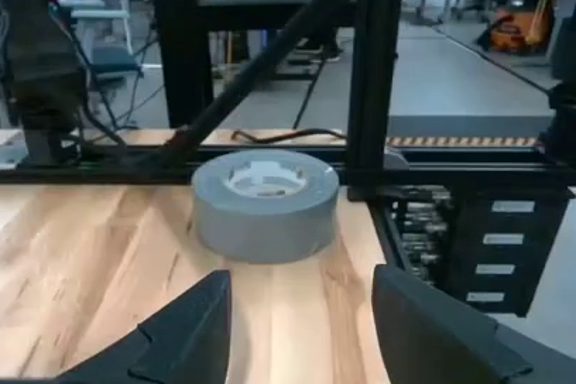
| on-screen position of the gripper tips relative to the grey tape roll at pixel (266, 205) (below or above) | below |
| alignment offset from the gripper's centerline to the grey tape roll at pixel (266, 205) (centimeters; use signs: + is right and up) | (-1.1, -7.7) |
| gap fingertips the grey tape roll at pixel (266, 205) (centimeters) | 28.6 |
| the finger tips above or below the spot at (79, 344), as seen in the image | above |
